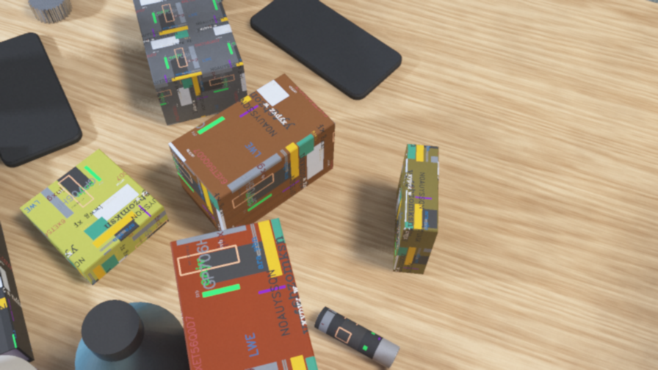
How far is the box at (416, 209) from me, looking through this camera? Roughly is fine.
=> 488 millimetres.
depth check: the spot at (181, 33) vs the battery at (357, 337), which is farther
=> The spot at (181, 33).
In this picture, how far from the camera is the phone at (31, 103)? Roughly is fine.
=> 617 millimetres.
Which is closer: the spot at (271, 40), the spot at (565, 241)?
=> The spot at (565, 241).
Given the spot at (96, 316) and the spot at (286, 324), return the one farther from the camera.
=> The spot at (96, 316).
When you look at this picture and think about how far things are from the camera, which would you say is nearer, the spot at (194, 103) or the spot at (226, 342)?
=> The spot at (226, 342).
